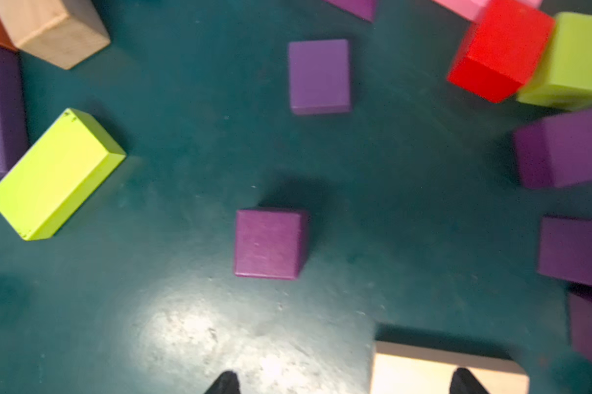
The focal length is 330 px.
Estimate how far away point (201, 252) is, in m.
0.178
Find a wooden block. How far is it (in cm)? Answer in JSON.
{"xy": [411, 381], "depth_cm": 16.3}
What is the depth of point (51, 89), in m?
0.179
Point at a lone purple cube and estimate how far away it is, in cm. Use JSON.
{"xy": [271, 244], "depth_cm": 14.9}
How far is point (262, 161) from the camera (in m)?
0.177
